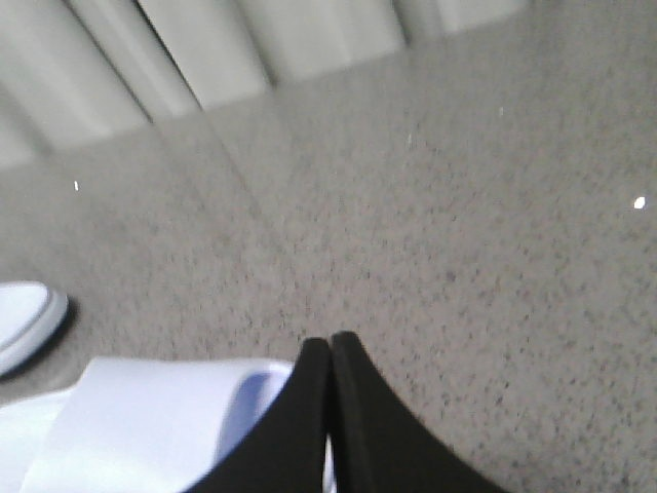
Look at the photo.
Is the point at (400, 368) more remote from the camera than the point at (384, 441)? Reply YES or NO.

YES.

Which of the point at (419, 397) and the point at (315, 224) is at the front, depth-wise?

The point at (419, 397) is closer to the camera.

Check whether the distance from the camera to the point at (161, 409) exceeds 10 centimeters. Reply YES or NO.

YES.

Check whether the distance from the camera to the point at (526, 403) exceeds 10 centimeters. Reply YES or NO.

YES.

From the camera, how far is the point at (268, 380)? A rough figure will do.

I'd say 25 centimeters.

